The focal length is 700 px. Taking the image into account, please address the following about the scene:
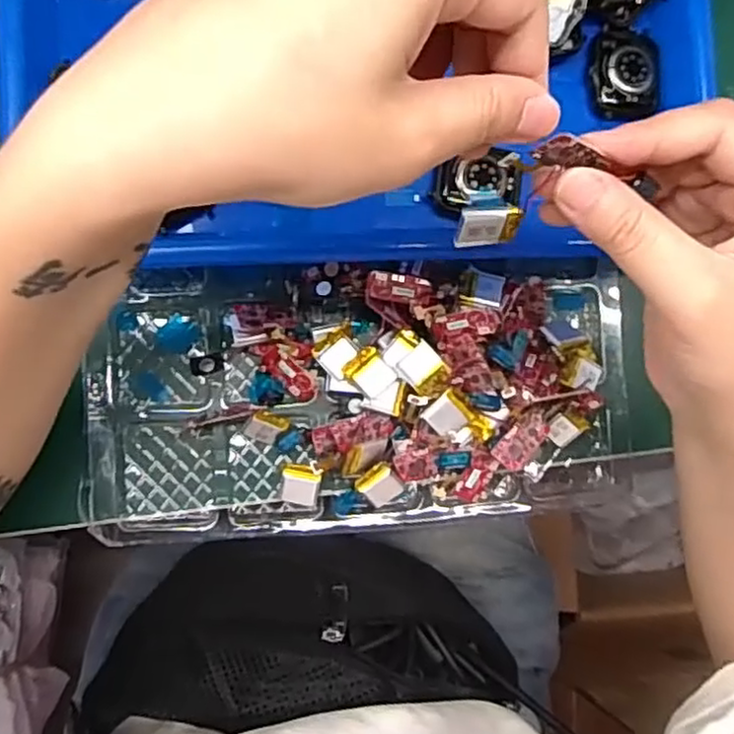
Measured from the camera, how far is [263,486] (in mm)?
339

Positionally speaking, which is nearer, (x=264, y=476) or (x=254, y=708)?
(x=264, y=476)

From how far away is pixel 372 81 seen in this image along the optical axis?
0.156 metres

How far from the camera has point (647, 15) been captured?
36.3 cm

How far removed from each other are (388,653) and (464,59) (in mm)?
325

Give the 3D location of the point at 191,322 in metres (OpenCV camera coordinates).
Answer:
(-0.084, -0.021, 0.337)

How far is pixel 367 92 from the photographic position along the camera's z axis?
0.515 feet

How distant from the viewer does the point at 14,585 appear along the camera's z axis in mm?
816

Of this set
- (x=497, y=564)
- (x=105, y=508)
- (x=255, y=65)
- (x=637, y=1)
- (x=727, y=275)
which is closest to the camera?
(x=255, y=65)

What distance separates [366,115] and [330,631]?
0.326 m

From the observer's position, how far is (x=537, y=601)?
519 mm

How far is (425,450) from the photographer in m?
0.335

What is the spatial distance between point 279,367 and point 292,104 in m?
0.190

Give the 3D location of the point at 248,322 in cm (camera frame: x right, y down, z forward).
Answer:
(-5.4, -2.0, 31.8)

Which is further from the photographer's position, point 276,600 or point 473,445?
point 276,600

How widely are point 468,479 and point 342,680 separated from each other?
141 millimetres

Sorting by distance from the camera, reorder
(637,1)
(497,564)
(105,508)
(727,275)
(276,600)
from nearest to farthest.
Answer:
(727,275), (105,508), (637,1), (276,600), (497,564)

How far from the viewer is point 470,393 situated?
33.0 cm

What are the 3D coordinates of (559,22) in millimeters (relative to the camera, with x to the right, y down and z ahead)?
(94, -167, 345)

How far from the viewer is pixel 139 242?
0.645 feet

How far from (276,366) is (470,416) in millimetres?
93

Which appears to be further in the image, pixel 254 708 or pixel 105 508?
pixel 254 708

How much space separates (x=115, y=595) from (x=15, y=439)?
32.8cm
